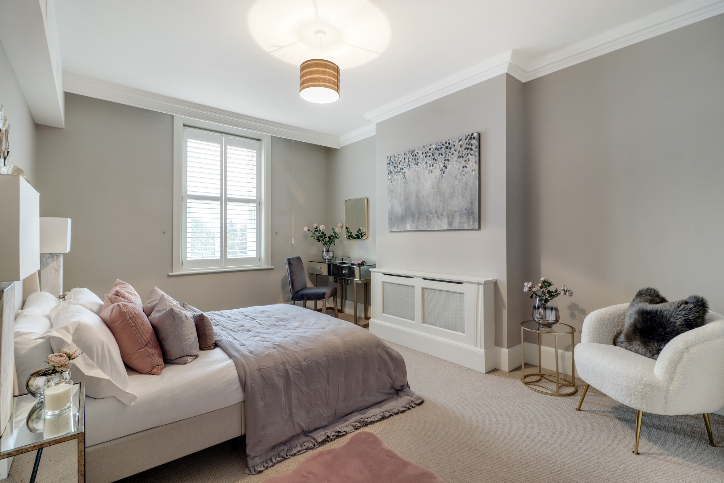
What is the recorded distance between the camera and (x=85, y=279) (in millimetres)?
3713

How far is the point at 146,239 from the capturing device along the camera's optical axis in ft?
13.4

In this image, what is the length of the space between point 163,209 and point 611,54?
4685 mm

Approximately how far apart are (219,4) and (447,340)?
127 inches

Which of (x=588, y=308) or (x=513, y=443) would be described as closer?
(x=513, y=443)

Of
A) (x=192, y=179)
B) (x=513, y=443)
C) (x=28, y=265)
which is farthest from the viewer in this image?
(x=192, y=179)

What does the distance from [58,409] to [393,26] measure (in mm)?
2877

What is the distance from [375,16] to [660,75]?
82.5 inches

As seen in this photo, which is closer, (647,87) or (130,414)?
(130,414)

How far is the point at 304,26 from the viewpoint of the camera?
257 cm

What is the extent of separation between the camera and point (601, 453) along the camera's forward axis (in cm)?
193

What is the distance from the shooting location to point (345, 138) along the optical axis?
533 cm

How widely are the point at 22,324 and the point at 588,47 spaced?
4.04m

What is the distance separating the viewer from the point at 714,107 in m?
2.32

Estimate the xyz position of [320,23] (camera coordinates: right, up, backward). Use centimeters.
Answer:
(-30, 157, -254)

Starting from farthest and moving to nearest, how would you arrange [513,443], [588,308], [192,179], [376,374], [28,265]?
[192,179]
[588,308]
[376,374]
[513,443]
[28,265]

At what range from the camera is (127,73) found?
10.8 ft

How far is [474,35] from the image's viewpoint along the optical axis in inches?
107

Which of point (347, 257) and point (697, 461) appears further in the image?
point (347, 257)

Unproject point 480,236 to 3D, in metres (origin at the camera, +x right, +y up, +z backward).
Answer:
(1.09, 0.05, -3.25)

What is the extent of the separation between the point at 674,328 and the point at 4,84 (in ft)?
14.0

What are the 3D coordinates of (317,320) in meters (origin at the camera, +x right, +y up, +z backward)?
(-0.35, -0.62, -2.77)

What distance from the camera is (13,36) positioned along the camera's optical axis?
197cm
